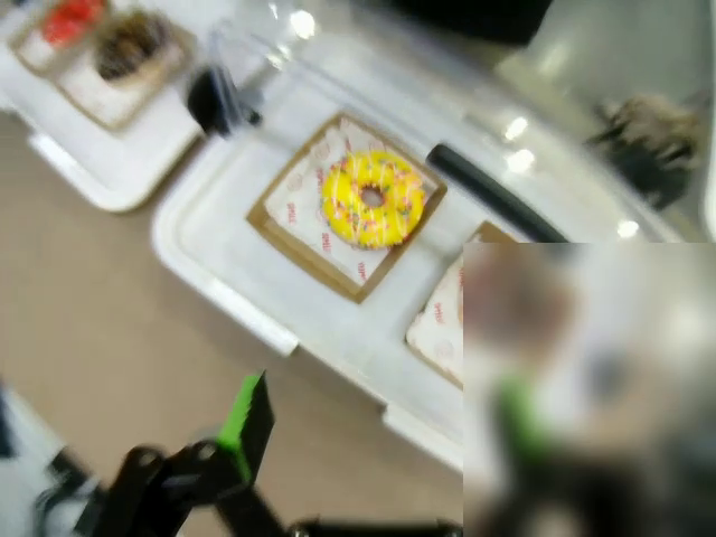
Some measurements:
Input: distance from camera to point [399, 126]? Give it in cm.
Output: 40.8 cm from the camera.
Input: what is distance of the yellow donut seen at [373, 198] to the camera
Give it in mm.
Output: About 373 mm.
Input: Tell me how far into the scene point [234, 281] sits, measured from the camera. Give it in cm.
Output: Maybe 36.6 cm.
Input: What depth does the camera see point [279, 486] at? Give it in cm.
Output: Approximately 35.2 cm.
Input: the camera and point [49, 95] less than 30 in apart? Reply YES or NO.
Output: YES
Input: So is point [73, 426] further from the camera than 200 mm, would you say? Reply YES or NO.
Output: YES
